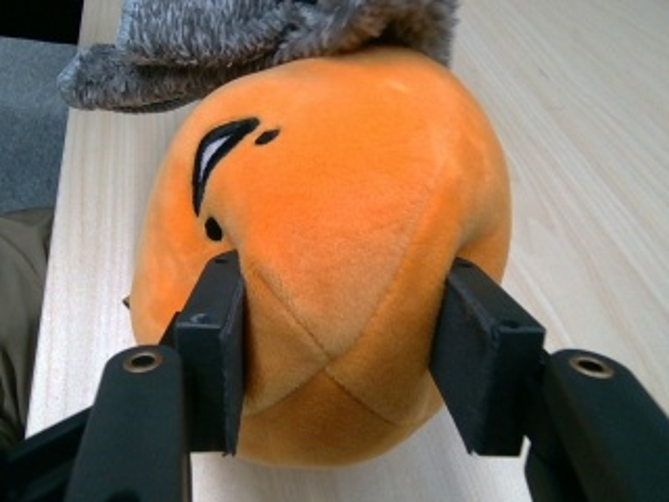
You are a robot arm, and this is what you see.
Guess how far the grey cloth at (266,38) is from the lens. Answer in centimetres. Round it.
14
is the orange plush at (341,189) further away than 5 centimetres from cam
yes
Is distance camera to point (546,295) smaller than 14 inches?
yes
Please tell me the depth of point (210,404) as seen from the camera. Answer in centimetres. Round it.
7
